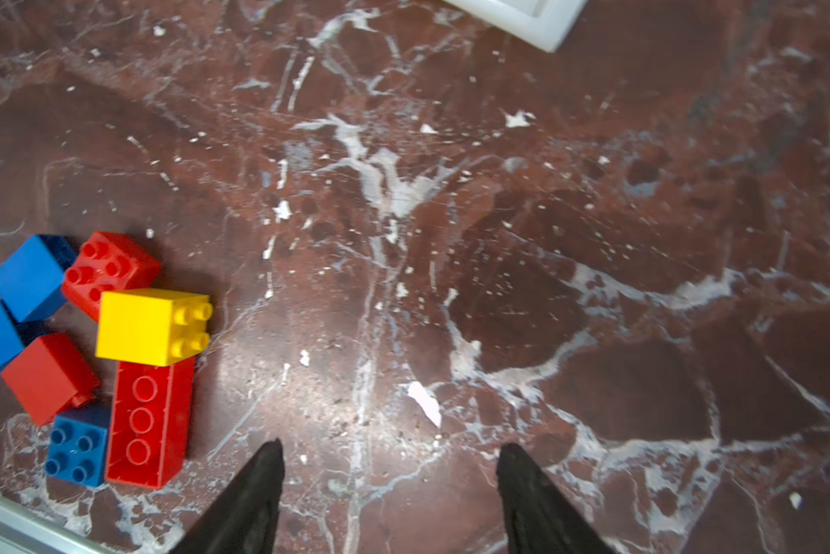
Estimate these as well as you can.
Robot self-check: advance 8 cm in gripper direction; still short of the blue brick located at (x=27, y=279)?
Yes.
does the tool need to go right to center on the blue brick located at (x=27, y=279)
No.
